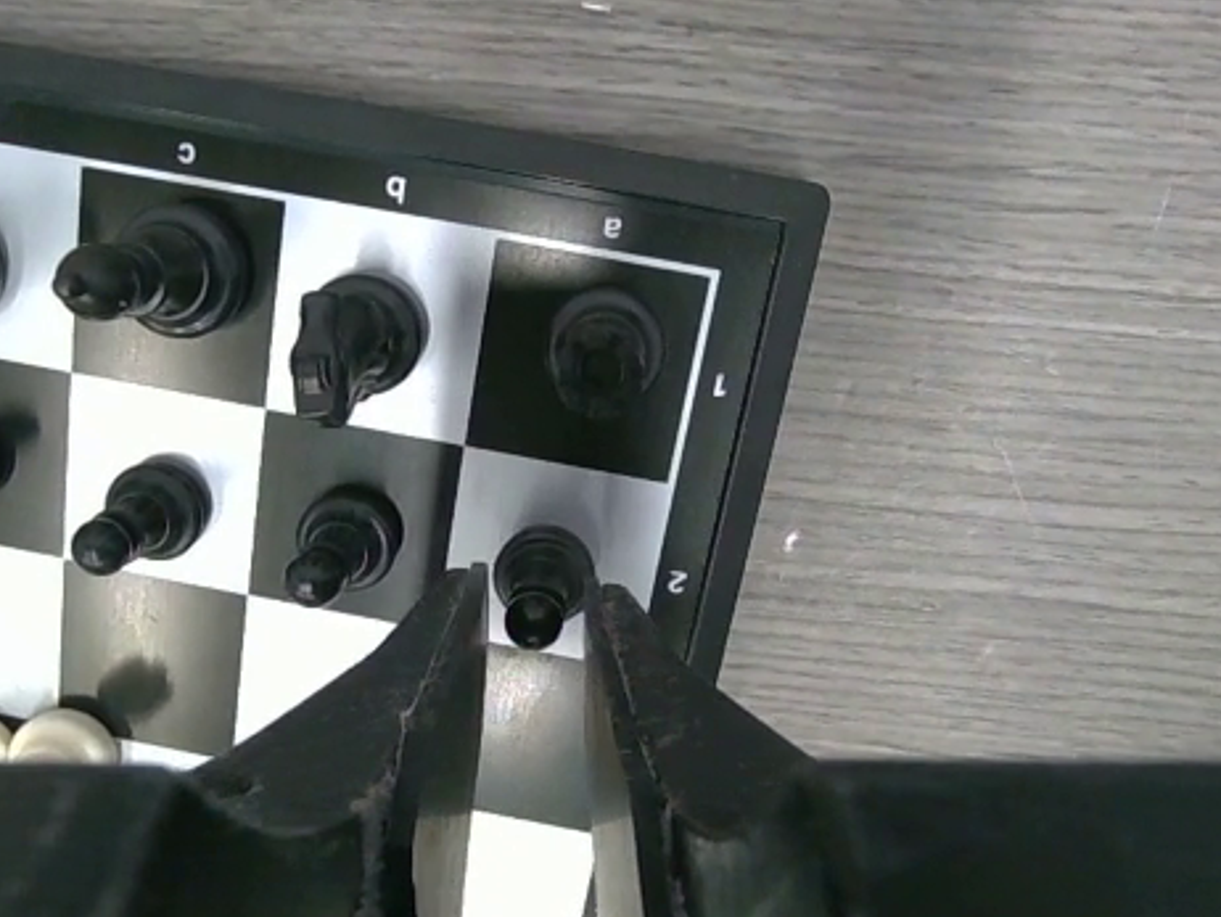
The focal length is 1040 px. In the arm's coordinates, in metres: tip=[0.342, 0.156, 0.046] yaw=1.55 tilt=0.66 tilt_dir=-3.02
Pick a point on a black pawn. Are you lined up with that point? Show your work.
Black pawn: at (540, 564)
Where the gripper would land if it went straight down: (529, 604)
Gap right in the picture ≈ 0.000 m
Gap up in the picture ≈ 0.004 m
Picture right, in the arm's axes = (cos(yaw), sin(yaw)) = (cos(1.55), sin(1.55)) = (0.021, 1.000)
Picture up, in the arm's axes = (-sin(yaw), cos(yaw)) = (-1.000, 0.021)
Move = gap right * picture right + gap up * picture up = 0.000 * (0.021, 1.000) + 0.004 * (-1.000, 0.021) = (-0.004, 0.000) m
Target = tip + move = (0.342, 0.156) + (-0.004, 0.000) = (0.338, 0.156) m
Length of the move = sqrt((-0.004)^2 + 0.000^2) = 0.004 m
Lined up (within 0.02 m)? 0.004 < 0.02, so yes
